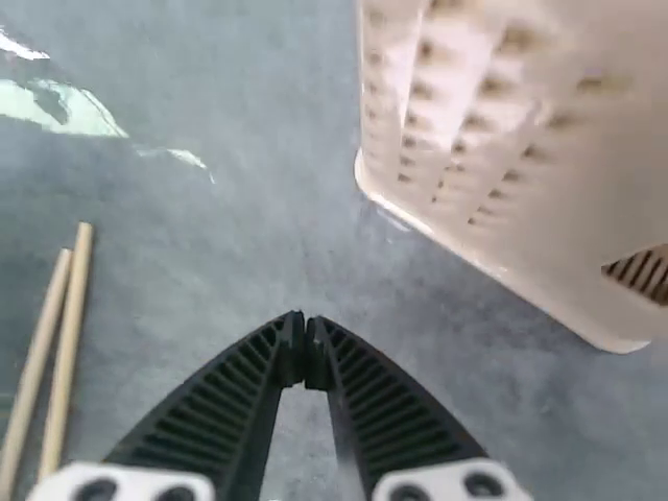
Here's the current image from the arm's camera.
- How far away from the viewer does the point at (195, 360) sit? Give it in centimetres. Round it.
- The point at (195, 360) sits about 20cm away.
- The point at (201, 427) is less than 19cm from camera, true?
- yes
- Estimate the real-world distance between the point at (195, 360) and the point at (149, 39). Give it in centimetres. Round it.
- It's about 16cm.
